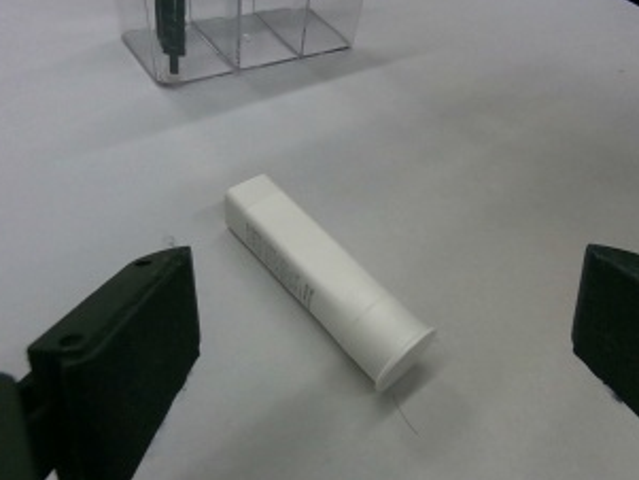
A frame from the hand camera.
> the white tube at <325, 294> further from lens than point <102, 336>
Yep.
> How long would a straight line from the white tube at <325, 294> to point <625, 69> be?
Roughly 33.9 cm in a straight line.
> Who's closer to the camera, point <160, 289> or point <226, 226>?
Should be point <160, 289>.
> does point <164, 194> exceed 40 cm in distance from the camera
Nope.
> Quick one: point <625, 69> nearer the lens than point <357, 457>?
Nope.
